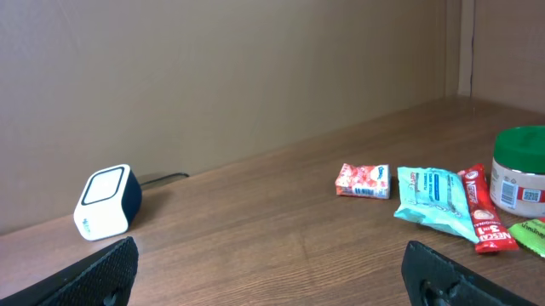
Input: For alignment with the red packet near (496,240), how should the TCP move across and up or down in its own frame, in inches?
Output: 9 in to the right; 5 in down
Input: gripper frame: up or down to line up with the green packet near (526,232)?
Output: Down
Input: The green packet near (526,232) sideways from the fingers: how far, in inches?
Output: 10 in to the right
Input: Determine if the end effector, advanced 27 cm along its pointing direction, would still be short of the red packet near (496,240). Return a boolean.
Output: False
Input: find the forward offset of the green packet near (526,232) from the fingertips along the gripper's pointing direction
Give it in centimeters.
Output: Roughly 15 cm
